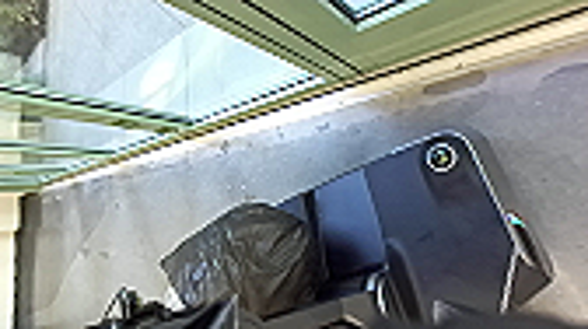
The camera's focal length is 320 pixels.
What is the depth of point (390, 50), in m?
0.857
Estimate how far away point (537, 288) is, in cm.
58.5
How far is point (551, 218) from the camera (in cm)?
73.8
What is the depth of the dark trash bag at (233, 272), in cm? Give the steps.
Physical span ≈ 28.5 cm
Endpoints: (183, 298), (308, 235)
Span in the image = sqrt((308 - 183)^2 + (298 - 235)^2) = 140 px
Distance = focal length * physical span / span in the image = 320 * 28.5 / 140 = 65.1 cm
